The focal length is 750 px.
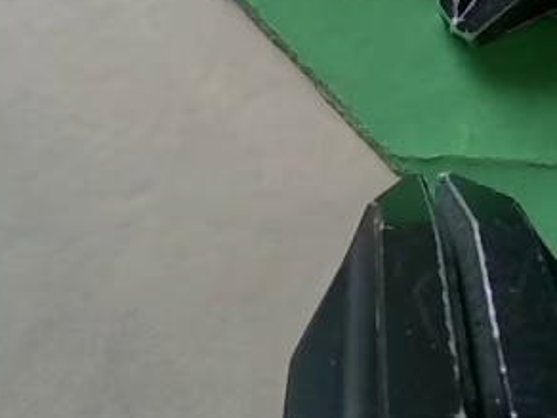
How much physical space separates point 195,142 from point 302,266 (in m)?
0.02

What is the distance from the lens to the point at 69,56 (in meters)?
0.11

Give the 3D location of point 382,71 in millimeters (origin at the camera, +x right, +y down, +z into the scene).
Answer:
(16, -21, 111)

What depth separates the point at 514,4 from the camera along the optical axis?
0.10 m

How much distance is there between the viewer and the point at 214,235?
10.2cm

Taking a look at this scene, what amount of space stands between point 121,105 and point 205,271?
26mm

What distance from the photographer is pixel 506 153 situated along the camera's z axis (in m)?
0.11

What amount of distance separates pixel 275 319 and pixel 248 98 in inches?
1.26

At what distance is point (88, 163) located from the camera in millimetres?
104

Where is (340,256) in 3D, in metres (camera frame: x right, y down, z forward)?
(0.009, 0.006, 0.102)

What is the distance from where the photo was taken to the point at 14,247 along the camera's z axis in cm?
10.0

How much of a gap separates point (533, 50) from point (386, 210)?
0.05 meters

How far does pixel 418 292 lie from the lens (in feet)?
0.22

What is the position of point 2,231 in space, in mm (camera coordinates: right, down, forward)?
(-35, 3, 100)

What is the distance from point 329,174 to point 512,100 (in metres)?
0.03

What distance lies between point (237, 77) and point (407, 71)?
0.03 meters

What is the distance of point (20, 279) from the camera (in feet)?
0.32

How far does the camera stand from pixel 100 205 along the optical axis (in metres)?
0.10
